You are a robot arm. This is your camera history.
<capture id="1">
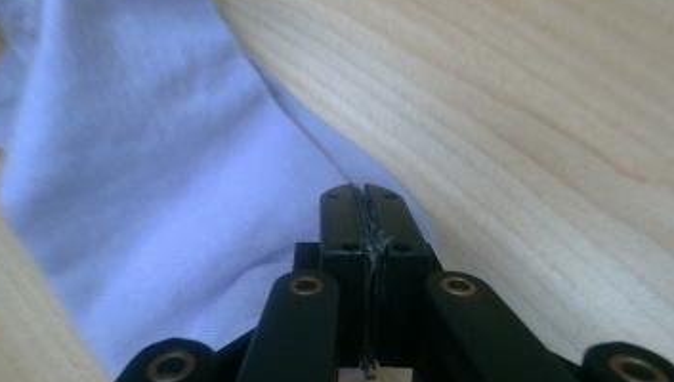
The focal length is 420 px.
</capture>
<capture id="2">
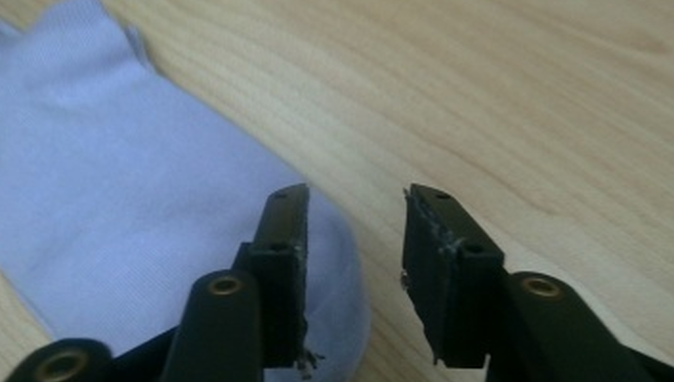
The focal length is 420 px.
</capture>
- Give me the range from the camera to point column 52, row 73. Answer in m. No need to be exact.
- 0.14 m
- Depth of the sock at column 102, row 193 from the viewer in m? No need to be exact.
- 0.12 m
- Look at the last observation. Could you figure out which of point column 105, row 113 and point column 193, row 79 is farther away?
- point column 193, row 79
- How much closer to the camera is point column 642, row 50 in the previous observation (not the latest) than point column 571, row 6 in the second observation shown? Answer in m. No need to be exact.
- 0.03 m
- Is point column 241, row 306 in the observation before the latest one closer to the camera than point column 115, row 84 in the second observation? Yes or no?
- yes
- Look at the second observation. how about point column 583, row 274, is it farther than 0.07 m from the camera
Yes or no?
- yes
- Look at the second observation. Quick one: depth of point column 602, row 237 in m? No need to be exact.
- 0.15 m
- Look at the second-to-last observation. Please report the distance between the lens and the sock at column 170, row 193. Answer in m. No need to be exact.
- 0.13 m
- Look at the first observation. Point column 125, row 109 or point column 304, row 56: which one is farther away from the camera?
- point column 304, row 56
